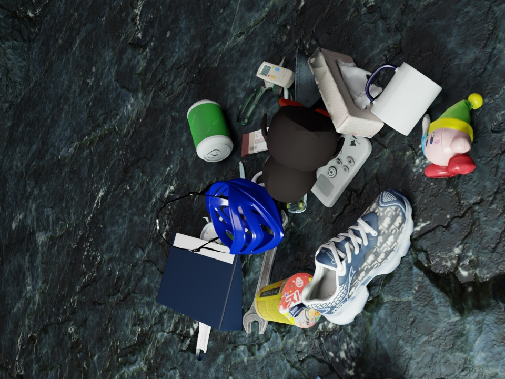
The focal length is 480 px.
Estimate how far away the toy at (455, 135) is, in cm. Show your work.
Opposite edges: (470, 94), (469, 173)
Physical span parallel to the image plane ≈ 12.5 cm
Span in the image = √((470 − 469)² + (173 − 94)²) = 79 px
Depth = focal length × physical span / span in the image = 480 × 12.5 / 79 = 75.9 cm
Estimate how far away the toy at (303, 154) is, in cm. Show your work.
Opposite edges: (294, 101), (294, 202)
Physical span parallel to the image plane ≈ 19.0 cm
Span in the image = 202 − 101 = 101 px
Depth = focal length × physical span / span in the image = 480 × 19.0 / 101 = 90.3 cm
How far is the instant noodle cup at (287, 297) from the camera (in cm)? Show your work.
Opposite edges: (257, 313), (320, 313)
Physical span parallel to the image plane ≈ 12.0 cm
Span in the image = 320 − 257 = 63 px
Depth = focal length × physical span / span in the image = 480 × 12.0 / 63 = 91.4 cm
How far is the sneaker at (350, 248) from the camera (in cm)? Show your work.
Opposite edges: (405, 197), (313, 309)
Physical span parallel to the image plane ≈ 24.6 cm
Span in the image = √((405 − 313)² + (309 − 197)²) = 145 px
Depth = focal length × physical span / span in the image = 480 × 24.6 / 145 = 81.4 cm
